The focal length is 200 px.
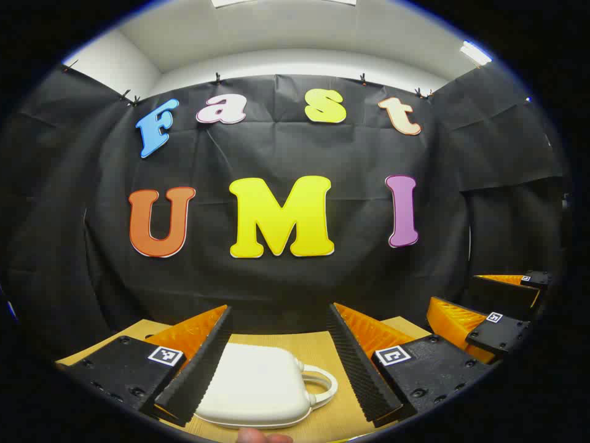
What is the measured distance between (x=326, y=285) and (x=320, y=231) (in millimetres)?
198

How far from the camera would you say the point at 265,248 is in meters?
0.577

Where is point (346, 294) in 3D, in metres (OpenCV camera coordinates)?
(0.173, 0.271, 0.585)

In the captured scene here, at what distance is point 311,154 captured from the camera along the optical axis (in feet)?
2.117

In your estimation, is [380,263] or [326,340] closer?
[326,340]

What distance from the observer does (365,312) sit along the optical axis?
0.591m

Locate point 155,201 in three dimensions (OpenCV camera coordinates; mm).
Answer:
(-500, -84, 567)

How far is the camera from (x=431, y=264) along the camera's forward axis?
2.034 ft

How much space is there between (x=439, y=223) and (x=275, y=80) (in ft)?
3.349

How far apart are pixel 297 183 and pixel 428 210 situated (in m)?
0.526

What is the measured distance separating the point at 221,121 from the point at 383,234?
30.87 inches

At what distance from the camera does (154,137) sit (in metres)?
0.615

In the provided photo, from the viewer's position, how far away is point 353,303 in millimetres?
586

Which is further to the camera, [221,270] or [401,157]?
[401,157]

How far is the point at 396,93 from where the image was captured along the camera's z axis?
734 millimetres

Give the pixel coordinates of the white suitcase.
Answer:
(255,384)

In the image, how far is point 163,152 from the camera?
606 millimetres
